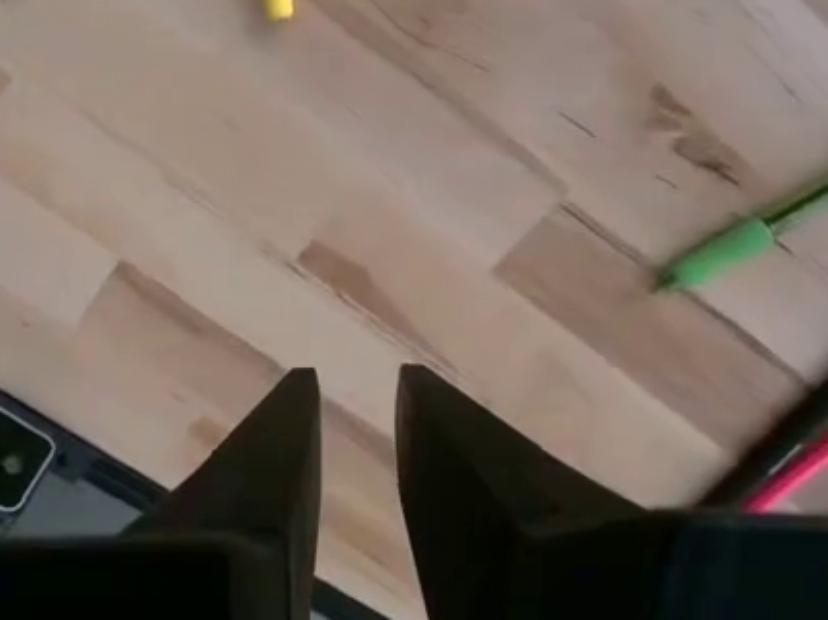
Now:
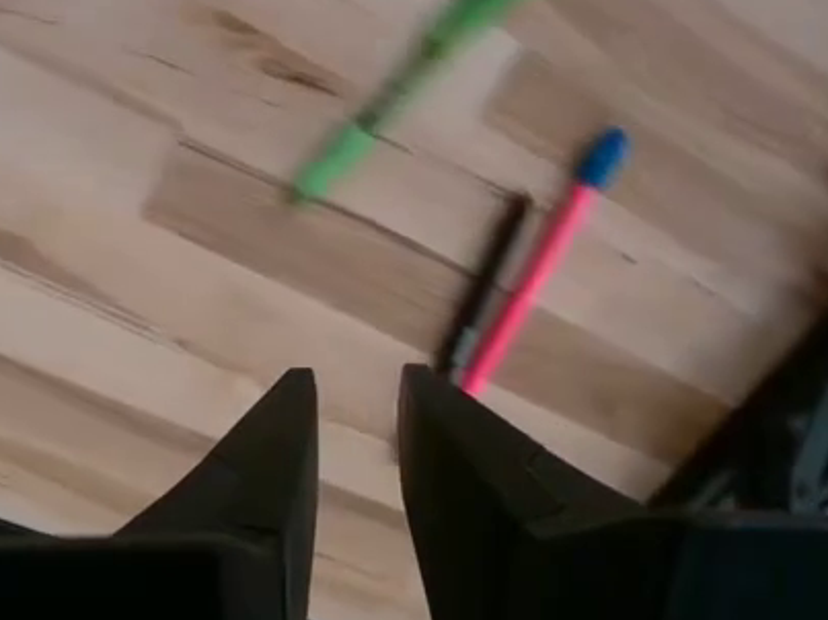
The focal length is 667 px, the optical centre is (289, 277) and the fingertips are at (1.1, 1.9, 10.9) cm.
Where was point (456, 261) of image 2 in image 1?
[802, 375]
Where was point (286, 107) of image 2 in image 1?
[685, 191]
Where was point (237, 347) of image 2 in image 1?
[534, 412]
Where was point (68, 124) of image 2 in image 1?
[453, 168]
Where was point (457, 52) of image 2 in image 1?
out of view
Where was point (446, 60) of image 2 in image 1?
out of view
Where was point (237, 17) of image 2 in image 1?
[672, 95]
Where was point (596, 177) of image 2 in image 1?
out of view
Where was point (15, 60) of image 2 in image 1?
[425, 97]
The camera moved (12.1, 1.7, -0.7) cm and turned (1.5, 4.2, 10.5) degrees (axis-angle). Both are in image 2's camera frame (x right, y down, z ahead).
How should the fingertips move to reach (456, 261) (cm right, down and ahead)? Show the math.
Match in image 1: (802, 375)
Lens distortion: small
With the camera's turn undone = (802, 375) rotated by (-1.5, -4.2, -10.5) degrees = (740, 301)
Parallax in x = 740 - 456 = 284 px
Pixels from centre = 740 - 289 = 451 px
Depth = (focal length * move right - pixels from centre * move ahead) / parallax = (667 * 12.1 - 451 * (-0.7)) / 284 = (8070.7 - (-315.7)) / 284 = 8386.4 / 284 = 29.5 cm
Right of the camera = (x - centre x) * depth / focal length = (456 - 289) * 29.5 / 667 = 7.4 cm
Down from the camera = (y - centre y) * depth / focal length = (261 - 277) * 29.5 / 667 = -0.7 cm
Offset = (right, down, depth) - fingertips = (7.4, -0.7, 29.5) - (1.1, 1.9, 10.9) = (6.3, -2.6, 18.6) cm
Between the fingers? no
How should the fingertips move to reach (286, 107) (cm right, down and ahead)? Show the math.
Match in image 1: (685, 191)
Lens distortion: small
With the camera's turn undone = (685, 191) rotated by (-1.5, -4.2, -10.5) degrees = (601, 148)
Parallax in x = 601 - 286 = 315 px
Pixels from centre = 601 - 289 = 312 px
Depth = (focal length * move right - pixels from centre * move ahead) / parallax = (667 * 12.1 - 312 * (-0.7)) / 315 = (8070.7 - (-218.4)) / 315 = 8289.1 / 315 = 26.3 cm
Right of the camera = (x - centre x) * depth / focal length = (286 - 289) * 26.3 / 667 = -0.1 cm
Down from the camera = (y - centre y) * depth / focal length = (107 - 277) * 26.3 / 667 = -6.7 cm
Offset = (right, down, depth) - fingertips = (-0.1, -6.7, 26.3) - (1.1, 1.9, 10.9) = (-1.2, -8.6, 15.4) cm
Between the fingers? no
